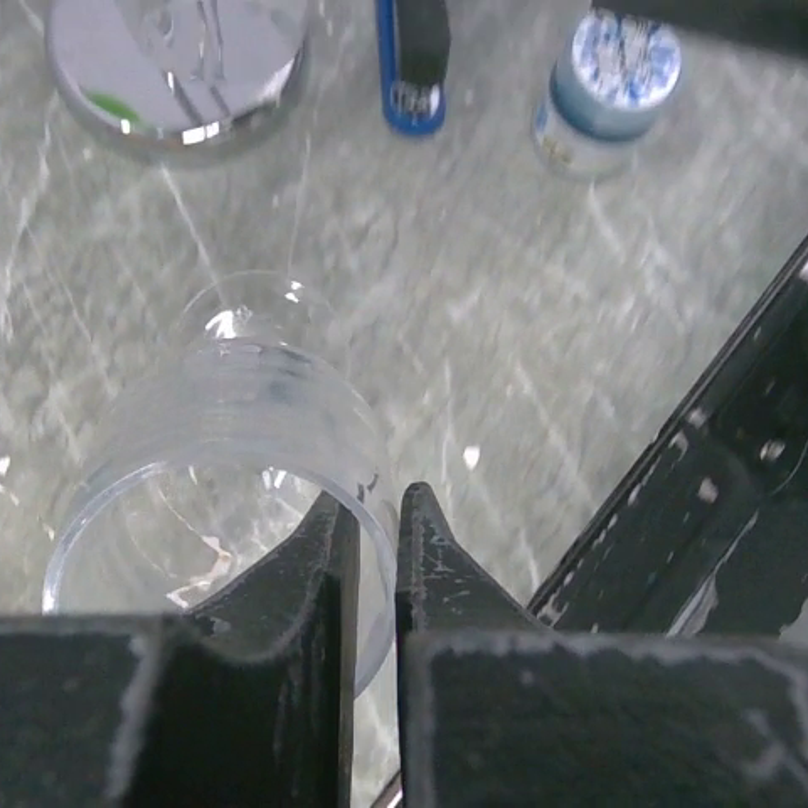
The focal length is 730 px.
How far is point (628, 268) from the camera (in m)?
0.43
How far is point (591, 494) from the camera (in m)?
0.40
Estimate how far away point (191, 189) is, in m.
0.41
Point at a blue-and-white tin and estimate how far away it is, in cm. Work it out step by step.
Position in the image: (620, 66)
Edge pixels: (556, 65), (654, 122)
Size in pixels = √((654 − 556)² + (122 − 65)²) = 113 px
Actual size ≈ 5.9 cm
Distance = focal length × actual size ÷ size in pixels = 730 × 5.9 ÷ 113 = 38.1 cm
